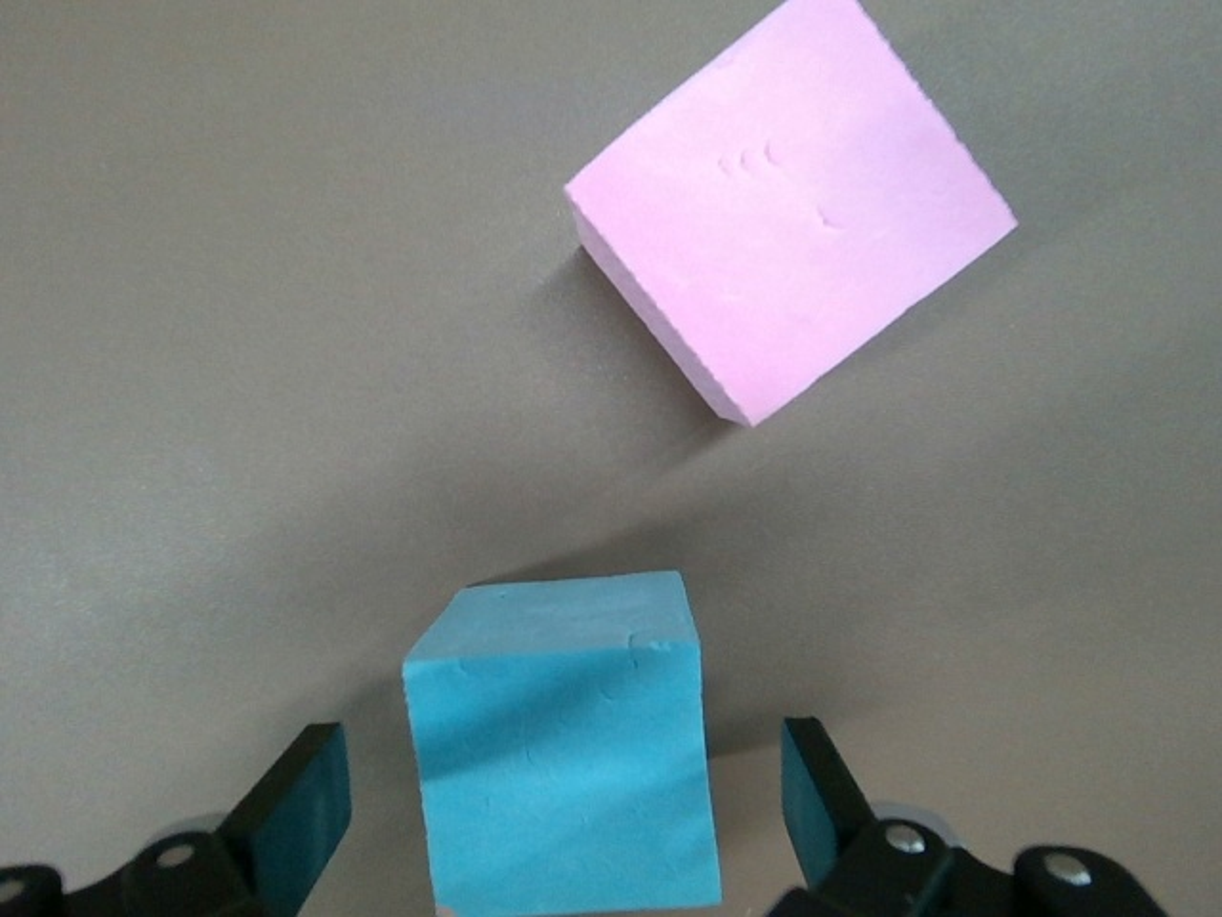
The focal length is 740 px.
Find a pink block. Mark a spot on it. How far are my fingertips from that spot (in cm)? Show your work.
Where the fingertips would meet: pixel (566, 730), depth ≈ 16.4 cm
Pink block: pixel (789, 226), depth ≈ 13.6 cm
Ahead = object depth − fingertip depth = 13.6 − 16.4 = -2.8 cm
Right of the fingertips ≈ 4.3 cm
Down from the fingertips ≈ -10.3 cm
Straight-line distance = √(ahead² + right² + down²) = √((-2.8)² + 4.3² + (-10.3)²) = 11.5 cm
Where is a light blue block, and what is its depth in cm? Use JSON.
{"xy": [564, 765], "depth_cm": 15.0}
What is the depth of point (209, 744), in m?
0.213
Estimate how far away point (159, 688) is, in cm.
21.2
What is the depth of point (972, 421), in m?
0.197
